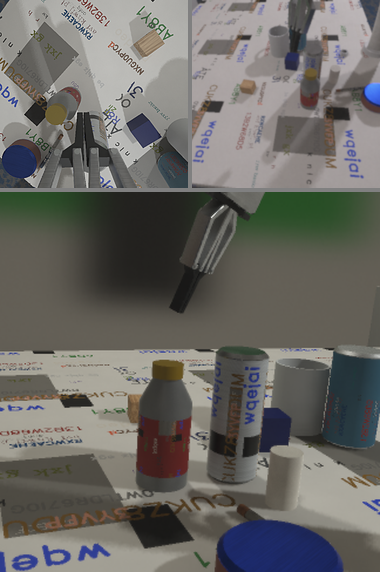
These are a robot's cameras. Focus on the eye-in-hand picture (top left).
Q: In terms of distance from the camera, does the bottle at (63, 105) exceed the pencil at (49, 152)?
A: No
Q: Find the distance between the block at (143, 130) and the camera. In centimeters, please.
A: 28.6
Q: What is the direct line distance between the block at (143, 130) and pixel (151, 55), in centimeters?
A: 15.4
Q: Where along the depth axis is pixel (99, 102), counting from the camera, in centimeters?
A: 32.0
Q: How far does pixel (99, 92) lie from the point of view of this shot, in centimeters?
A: 31.6
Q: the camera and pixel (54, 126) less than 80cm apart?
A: Yes
